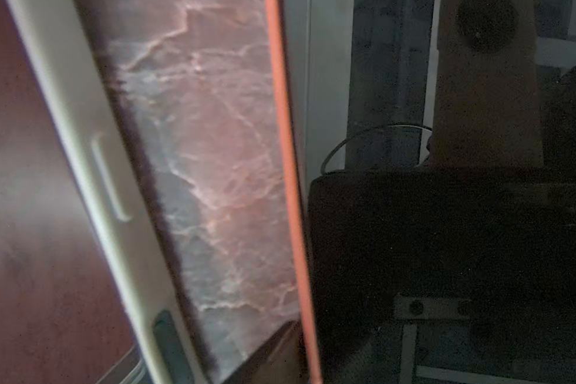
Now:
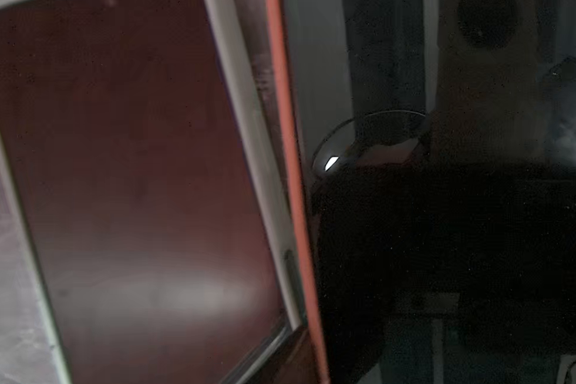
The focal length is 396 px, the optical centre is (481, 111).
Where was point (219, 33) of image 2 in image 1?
[27, 18]
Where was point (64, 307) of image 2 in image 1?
out of view
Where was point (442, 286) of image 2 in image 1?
moved
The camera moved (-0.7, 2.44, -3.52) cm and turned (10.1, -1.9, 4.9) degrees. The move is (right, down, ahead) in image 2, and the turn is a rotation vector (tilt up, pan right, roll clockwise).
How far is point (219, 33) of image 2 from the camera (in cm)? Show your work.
Same point in image 1: (27, 18)
Lens distortion: small
With the camera's turn undone = (27, 18) rotated by (-10.1, 1.9, -4.9) degrees = (60, 128)
Shift in x = 60 − 219 = -159 px
Pixels from centre = 60 − 481 = -421 px
Depth = (focal length × move right − pixels from centre × move ahead) / shift = (396 × (-0.7) − (-421) × (-3.52)) / (-159) = (-277.2 − 1481.92) / (-159) = -1759.12 / (-159) = 11.1 cm
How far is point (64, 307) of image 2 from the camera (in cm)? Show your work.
Same point in image 1: out of view, so can't triangulate
Depth ≈ 11.4 cm
